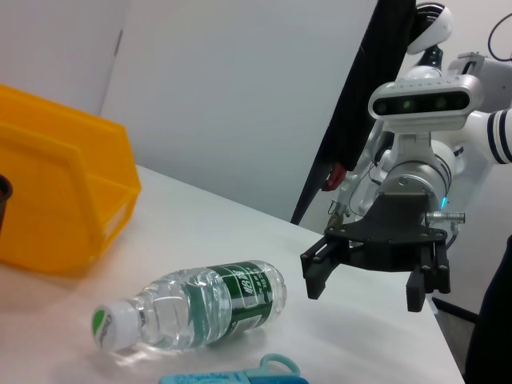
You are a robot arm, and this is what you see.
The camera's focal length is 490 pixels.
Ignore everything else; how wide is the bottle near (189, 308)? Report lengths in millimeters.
roughly 57 millimeters
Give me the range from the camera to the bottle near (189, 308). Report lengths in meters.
roughly 0.357 meters
